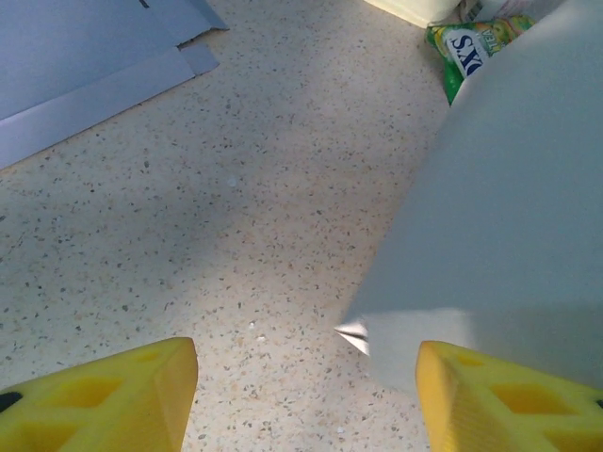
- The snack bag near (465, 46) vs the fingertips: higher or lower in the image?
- Higher
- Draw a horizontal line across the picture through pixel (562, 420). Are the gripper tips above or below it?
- Above
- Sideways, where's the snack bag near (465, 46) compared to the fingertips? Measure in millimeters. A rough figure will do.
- Right: 168 millimetres
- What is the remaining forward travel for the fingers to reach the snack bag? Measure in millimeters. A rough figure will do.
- 370 millimetres
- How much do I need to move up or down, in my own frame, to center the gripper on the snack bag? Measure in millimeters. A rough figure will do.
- Up: 67 millimetres
